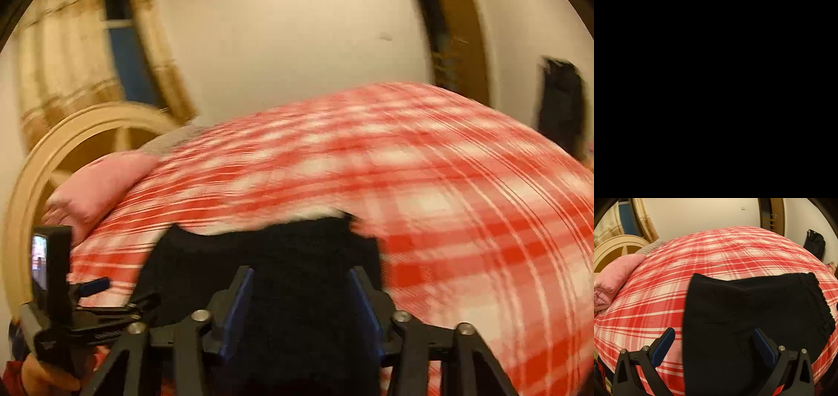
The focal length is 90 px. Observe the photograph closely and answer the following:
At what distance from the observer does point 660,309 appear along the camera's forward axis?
0.197 m

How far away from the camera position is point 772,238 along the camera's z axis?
1.596 ft

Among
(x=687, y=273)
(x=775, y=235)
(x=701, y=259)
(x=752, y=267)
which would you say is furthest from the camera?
(x=775, y=235)

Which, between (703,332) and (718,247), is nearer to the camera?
(703,332)

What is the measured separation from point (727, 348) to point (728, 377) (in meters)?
0.039

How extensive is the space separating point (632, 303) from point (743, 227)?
1.414 meters

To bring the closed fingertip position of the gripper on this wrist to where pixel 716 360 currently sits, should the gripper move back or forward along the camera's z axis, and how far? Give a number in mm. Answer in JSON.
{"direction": "back", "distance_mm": 31}

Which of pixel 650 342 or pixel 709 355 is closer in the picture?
pixel 709 355

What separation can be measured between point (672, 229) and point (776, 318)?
2045 mm

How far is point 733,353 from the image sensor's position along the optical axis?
102 mm

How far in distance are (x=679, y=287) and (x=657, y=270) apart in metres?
0.237

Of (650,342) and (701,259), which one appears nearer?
(650,342)

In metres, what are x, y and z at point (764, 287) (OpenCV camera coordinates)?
(0.086, -0.024, 0.138)

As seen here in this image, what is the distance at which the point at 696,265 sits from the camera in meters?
0.315

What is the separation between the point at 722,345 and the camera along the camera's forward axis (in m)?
0.111

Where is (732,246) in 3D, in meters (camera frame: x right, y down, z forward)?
(0.093, -0.267, 0.391)

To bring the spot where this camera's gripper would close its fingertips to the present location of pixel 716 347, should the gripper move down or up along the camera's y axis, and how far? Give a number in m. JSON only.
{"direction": "down", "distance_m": 0.025}

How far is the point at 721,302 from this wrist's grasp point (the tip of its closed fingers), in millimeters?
39

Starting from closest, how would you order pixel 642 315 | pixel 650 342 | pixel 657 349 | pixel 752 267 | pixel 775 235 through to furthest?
pixel 657 349 < pixel 650 342 < pixel 642 315 < pixel 752 267 < pixel 775 235

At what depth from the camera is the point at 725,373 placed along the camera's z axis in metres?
0.087

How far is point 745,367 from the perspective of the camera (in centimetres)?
8.8

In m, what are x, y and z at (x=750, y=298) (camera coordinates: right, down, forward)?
(0.057, -0.004, 0.135)

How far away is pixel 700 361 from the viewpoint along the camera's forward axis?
102 millimetres

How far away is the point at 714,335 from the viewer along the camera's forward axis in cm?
12.1

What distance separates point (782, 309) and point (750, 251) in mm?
307

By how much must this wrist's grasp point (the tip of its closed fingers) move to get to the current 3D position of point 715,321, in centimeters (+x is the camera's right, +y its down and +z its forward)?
(0.3, -0.6, 0.3)

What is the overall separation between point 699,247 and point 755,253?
30.8 centimetres
